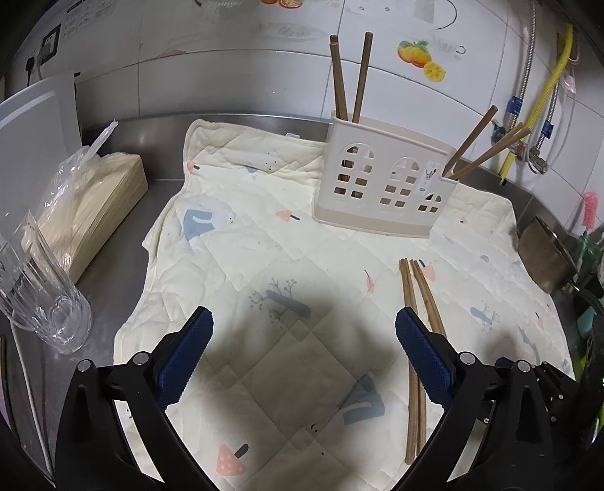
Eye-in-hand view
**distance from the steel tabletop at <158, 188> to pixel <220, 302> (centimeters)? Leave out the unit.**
26.8

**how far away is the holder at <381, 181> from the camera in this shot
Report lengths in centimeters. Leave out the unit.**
26.7

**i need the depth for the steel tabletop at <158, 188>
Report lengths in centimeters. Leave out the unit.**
34.0

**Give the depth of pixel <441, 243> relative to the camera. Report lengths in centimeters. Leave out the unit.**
33.3

